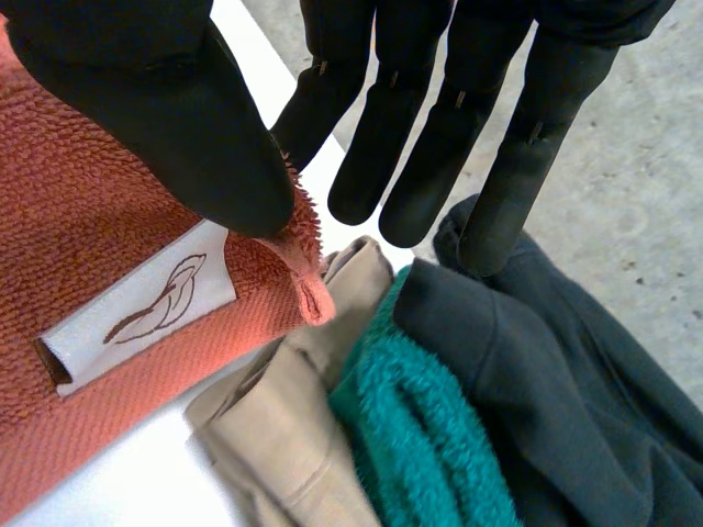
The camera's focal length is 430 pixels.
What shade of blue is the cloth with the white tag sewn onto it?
The cloth with the white tag is not blue; it is reddish-orange.
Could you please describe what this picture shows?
A black robotic hand is at the corner of a reddish-orange terry towel with a white tag, beside beige, teal and dark folded fabrics on a white surface.
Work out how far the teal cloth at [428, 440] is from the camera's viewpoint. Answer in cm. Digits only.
14.1
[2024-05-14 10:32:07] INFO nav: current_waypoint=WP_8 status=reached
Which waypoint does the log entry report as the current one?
The log entry reports WP_8 as the current waypoint.
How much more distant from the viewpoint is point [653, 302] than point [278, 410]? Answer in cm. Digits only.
36.2
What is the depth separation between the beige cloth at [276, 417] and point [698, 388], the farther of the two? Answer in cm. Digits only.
38.5
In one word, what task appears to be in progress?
Folding
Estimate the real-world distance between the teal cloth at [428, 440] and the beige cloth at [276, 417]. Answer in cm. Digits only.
5.2
